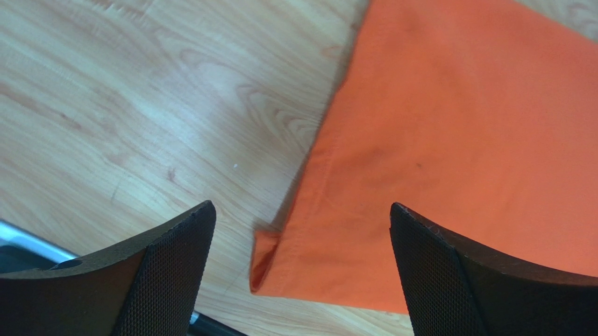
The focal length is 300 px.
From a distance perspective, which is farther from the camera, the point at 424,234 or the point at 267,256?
the point at 267,256

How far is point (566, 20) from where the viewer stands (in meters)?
0.240

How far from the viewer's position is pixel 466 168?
25.7 cm

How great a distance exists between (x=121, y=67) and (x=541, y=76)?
32.1 cm

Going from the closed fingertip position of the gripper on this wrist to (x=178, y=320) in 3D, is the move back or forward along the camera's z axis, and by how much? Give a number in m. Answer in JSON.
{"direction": "back", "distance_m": 0.042}

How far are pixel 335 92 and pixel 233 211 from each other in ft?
0.388

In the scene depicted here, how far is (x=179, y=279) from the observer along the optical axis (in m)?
0.106

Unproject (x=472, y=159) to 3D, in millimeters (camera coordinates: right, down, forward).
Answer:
(144, -10, 256)

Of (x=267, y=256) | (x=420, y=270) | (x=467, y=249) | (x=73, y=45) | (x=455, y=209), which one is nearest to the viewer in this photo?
(x=467, y=249)

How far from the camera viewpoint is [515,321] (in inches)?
2.41

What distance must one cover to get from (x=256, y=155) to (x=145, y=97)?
85mm

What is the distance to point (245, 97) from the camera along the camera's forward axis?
0.704 feet

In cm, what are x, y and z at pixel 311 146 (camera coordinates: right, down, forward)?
(0.6, -1.9, 23.1)

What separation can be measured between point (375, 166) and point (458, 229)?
10.2 centimetres

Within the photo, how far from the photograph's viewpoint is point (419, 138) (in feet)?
0.799

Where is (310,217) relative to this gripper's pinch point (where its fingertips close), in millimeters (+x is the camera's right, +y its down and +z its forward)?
(7, 18, 95)

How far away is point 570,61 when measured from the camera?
0.249m

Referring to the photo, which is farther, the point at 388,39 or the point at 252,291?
the point at 252,291

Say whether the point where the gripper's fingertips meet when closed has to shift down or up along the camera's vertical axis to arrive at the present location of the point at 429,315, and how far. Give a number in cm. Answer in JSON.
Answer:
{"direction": "down", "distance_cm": 3.0}

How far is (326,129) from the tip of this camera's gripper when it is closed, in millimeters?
96

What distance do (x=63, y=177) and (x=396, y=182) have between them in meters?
0.246

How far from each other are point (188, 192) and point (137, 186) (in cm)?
3.6

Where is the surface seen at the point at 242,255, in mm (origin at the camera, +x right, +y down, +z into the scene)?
(-48, 68, 242)

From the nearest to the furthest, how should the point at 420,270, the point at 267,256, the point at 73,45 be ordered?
the point at 420,270, the point at 73,45, the point at 267,256

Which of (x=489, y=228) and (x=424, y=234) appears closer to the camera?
(x=424, y=234)

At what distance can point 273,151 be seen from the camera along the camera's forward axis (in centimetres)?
22.7

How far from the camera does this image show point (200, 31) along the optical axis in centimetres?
20.0
